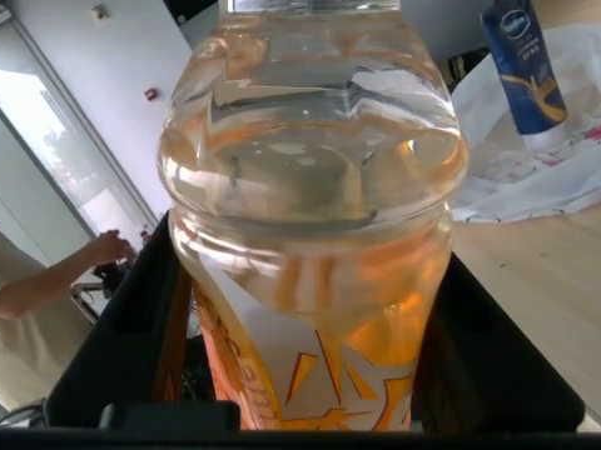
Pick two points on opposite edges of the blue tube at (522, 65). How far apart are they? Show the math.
Physical span ~ 6.8 cm
Edge pixels: (498, 73), (548, 57)
Apparent span = sqrt((548 - 498)**2 + (73 - 57)**2) = 52 px
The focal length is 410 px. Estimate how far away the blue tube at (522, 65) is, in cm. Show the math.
Depth = focal length * physical span / apparent span = 410 * 6.8 / 52 = 53.6 cm
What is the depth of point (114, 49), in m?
3.776
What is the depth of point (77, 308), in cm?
152.1
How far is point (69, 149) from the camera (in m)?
3.872
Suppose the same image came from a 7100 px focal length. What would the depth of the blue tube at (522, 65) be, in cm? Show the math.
Depth = focal length * physical span / apparent span = 7100 * 6.8 / 52 = 928.5 cm
